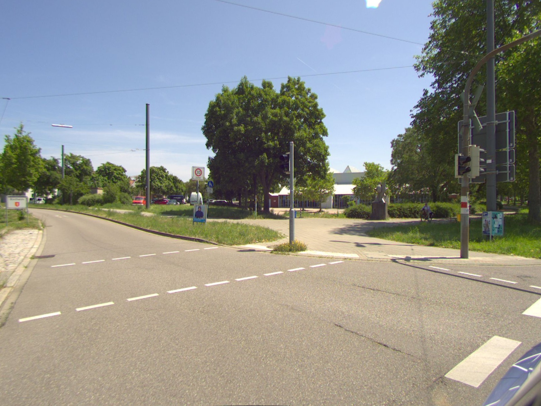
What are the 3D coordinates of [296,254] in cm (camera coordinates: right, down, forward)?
(71, 139, 943)

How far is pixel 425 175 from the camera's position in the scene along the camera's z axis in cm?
4223

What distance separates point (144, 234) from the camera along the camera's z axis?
48.5ft

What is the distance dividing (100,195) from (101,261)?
168 ft

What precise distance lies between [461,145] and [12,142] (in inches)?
1057

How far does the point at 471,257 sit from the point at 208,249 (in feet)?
24.5

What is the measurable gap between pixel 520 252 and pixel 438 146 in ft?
46.5

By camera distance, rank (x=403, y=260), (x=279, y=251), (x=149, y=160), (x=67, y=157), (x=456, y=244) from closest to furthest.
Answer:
(x=403, y=260)
(x=279, y=251)
(x=456, y=244)
(x=149, y=160)
(x=67, y=157)

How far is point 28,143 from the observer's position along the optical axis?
22178mm

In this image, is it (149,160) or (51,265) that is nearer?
(51,265)

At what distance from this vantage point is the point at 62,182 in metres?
60.7

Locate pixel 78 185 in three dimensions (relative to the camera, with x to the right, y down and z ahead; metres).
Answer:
(-38.10, -3.33, 64.70)

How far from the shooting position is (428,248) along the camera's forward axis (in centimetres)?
1110

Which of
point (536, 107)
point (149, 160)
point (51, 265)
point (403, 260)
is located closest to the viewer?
point (51, 265)

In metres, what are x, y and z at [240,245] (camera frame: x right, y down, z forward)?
(-1.00, 1.35, 11.08)

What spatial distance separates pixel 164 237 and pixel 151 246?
112 inches

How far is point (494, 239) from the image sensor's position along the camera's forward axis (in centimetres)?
1309

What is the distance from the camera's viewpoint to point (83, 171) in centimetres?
7044

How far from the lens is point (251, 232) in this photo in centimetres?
1376

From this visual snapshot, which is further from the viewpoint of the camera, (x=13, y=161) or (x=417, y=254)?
(x=13, y=161)

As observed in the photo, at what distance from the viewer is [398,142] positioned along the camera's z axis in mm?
45931

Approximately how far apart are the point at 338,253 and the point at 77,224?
727 inches

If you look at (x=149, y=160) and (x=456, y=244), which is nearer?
(x=456, y=244)
